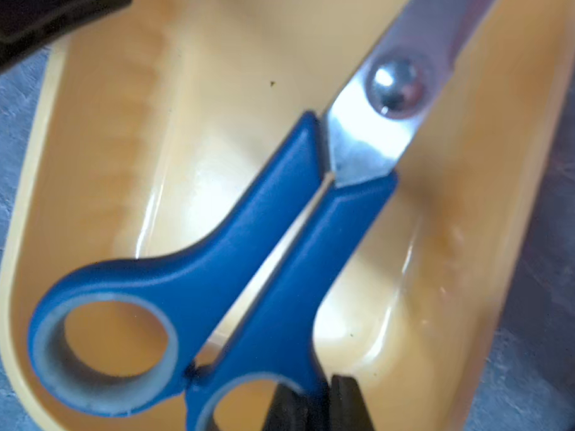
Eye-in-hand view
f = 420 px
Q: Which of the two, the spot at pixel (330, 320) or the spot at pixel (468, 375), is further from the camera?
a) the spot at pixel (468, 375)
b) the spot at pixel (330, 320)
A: b
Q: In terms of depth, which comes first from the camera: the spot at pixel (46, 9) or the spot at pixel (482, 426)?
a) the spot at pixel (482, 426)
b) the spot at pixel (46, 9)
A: b
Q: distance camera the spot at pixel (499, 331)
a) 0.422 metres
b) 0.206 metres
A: b
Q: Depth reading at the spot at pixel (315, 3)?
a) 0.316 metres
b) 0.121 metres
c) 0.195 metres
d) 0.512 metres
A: c
